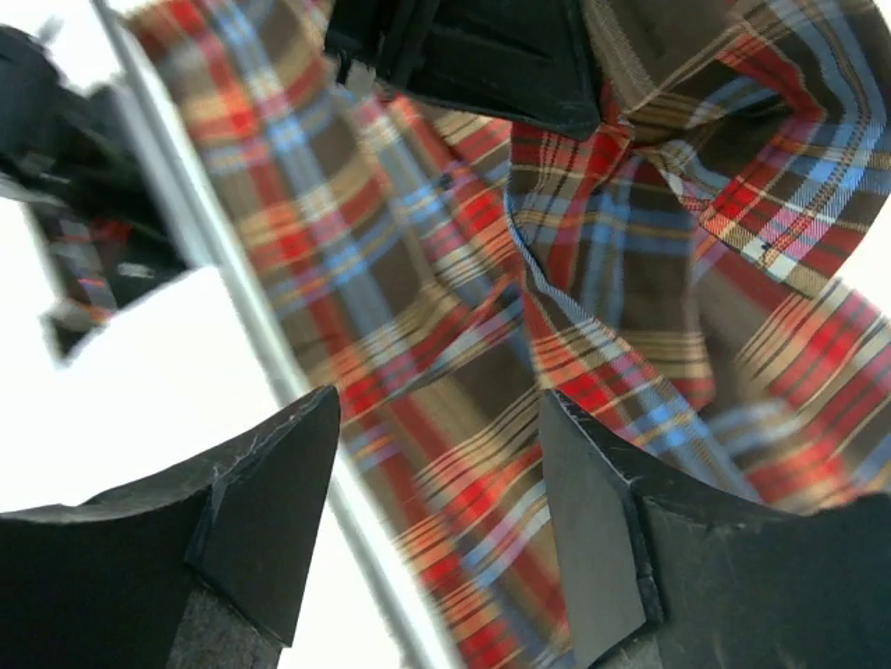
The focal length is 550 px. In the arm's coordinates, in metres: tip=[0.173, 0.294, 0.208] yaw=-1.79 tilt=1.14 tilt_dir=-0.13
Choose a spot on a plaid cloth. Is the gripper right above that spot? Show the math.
Plaid cloth: pixel (455, 264)
Going straight down, the gripper lands at: (500, 440)
Error right in the image ≈ -0.029 m
Error up in the image ≈ 0.113 m
Image right, in the arm's axes = (cos(yaw), sin(yaw)) = (cos(-1.79), sin(-1.79)) = (-0.217, -0.976)
Image up, in the arm's axes = (-sin(yaw), cos(yaw)) = (0.976, -0.217)
Move = error right × image right + error up × image up = -0.029 × (-0.217, -0.976) + 0.113 × (0.976, -0.217) = (0.117, 0.004) m
Goal = tip + move = (0.173, 0.294) + (0.117, 0.004) = (0.290, 0.298) m
Distance to move = √(0.117² + 0.004²) = 0.117 m
Lined up (within 0.02 m)? 0.117 ≥ 0.02, so no
